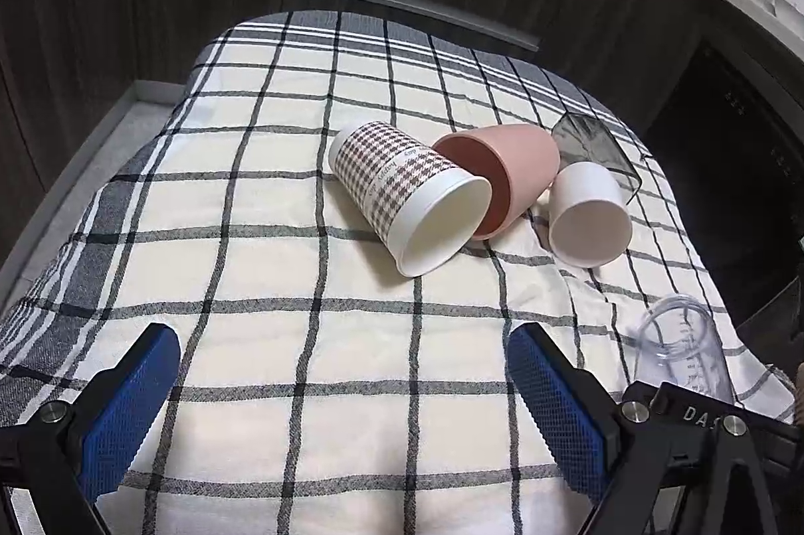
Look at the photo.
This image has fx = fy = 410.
Prompt: Is it the houndstooth paper cup seen at (405, 194) or the white cup seen at (591, 217) that's closer to the camera?
Response: The houndstooth paper cup

Prompt: How far is the pink cup seen at (508, 167) away from the checked cloth seen at (282, 293)? [metres]
Response: 0.155 meters

Prompt: Quick check: width of the houndstooth paper cup seen at (405, 194)? [metres]
Response: 0.061 meters

Prompt: How long do you think the houndstooth paper cup seen at (405, 194) is? [metres]
Response: 0.102 meters

